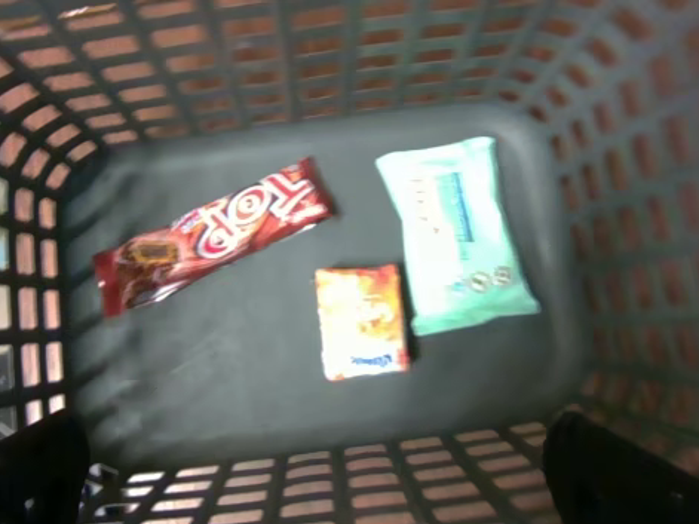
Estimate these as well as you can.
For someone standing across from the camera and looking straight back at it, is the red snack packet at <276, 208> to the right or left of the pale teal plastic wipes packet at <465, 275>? right
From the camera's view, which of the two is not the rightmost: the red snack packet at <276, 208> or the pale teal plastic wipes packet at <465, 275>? the red snack packet
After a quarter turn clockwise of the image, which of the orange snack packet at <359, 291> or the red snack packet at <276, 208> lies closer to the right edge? the red snack packet
